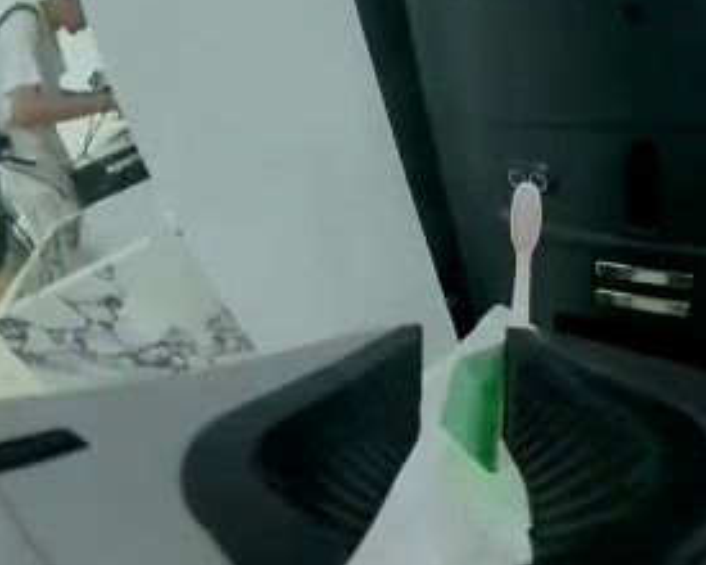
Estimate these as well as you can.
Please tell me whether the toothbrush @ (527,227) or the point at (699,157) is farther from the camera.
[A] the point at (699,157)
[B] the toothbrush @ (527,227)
[A]
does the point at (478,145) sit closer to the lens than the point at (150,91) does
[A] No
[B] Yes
[A]
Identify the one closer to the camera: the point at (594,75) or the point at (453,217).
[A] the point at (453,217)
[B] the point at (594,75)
[B]
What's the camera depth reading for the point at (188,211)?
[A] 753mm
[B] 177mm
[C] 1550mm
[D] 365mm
[D]
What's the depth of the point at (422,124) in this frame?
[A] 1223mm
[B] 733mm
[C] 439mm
[C]
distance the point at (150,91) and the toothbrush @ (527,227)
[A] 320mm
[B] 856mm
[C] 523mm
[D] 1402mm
[A]
